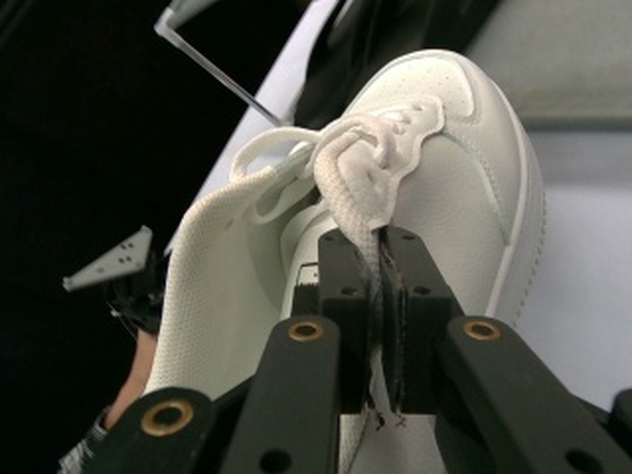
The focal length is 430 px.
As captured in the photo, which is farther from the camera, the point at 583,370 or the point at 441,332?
the point at 583,370

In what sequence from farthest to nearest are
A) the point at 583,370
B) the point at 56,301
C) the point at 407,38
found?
the point at 56,301 > the point at 407,38 > the point at 583,370

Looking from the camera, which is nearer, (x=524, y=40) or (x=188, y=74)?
(x=524, y=40)

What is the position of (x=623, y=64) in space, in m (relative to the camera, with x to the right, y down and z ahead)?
(0.194, -0.109, 0.263)

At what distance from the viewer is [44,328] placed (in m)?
1.21

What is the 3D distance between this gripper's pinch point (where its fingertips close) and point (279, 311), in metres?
0.05

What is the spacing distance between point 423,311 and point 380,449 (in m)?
0.04

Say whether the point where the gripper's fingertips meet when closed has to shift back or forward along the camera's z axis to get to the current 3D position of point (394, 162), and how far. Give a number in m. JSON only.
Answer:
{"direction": "forward", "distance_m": 0.037}

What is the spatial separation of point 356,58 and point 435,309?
418 mm

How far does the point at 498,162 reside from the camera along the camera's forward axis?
16.8cm

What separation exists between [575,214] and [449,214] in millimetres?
135

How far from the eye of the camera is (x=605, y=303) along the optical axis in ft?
0.70

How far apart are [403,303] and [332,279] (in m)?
0.01

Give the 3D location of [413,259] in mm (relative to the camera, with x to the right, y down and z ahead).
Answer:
(21, 5, 91)

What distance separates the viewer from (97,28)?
114.7 cm

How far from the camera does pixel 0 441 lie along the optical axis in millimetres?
1194

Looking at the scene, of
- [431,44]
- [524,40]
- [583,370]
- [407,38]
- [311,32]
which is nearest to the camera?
[583,370]

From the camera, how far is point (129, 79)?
48.28 inches

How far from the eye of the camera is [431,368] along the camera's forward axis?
0.08 metres

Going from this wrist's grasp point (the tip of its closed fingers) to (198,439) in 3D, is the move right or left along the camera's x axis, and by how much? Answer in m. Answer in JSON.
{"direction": "left", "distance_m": 0.027}

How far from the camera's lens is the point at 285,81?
645 millimetres

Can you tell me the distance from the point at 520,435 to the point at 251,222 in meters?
0.11

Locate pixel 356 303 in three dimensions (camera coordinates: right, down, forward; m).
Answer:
(0.008, 0.012, 0.080)

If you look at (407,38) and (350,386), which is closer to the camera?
(350,386)

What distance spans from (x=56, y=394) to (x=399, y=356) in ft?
4.79

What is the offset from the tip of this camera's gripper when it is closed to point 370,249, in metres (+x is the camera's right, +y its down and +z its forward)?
(0.002, -0.003, 0.000)

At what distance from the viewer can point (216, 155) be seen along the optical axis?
1.40 meters
